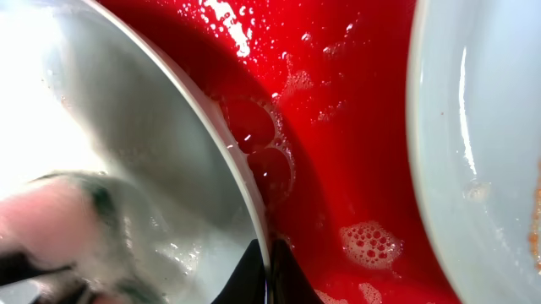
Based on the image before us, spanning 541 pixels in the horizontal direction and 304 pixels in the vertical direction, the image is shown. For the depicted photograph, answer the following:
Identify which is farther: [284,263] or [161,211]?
[161,211]

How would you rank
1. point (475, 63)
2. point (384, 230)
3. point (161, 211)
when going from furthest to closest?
point (161, 211) > point (384, 230) > point (475, 63)

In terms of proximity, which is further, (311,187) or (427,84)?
(311,187)

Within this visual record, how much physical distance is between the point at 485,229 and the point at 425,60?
4.7cm

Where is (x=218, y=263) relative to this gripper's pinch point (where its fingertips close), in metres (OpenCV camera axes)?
(-0.019, 0.009, 0.011)

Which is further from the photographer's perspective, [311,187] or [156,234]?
[156,234]

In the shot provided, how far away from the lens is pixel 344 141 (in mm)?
78

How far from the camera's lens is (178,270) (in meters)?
0.11

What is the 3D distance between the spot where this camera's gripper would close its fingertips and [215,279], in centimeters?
3.0

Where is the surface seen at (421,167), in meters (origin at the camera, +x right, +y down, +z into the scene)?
(0.041, 0.004, 0.073)

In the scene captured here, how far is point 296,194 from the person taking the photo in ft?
0.29

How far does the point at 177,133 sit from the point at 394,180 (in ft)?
0.23

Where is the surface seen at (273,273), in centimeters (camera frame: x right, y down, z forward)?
(0.2, 3.6, 8.0)

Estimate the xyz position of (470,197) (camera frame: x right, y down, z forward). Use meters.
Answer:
(0.052, 0.012, 0.070)

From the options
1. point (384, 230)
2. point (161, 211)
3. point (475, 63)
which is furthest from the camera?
point (161, 211)

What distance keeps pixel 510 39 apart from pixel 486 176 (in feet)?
0.10

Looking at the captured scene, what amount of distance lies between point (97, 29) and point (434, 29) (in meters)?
0.10

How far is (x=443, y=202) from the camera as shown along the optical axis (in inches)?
2.89

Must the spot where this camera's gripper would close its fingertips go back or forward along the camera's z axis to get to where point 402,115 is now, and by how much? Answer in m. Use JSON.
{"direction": "back", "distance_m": 0.024}

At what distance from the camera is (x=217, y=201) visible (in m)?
0.10

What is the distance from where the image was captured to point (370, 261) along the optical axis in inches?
3.46

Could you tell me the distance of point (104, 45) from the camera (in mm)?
94

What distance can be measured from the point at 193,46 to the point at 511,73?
3.23 inches

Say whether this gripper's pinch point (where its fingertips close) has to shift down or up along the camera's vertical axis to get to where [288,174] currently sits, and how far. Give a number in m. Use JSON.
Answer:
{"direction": "up", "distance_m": 0.027}

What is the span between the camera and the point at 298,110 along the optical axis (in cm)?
8.0

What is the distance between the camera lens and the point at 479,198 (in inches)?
2.74
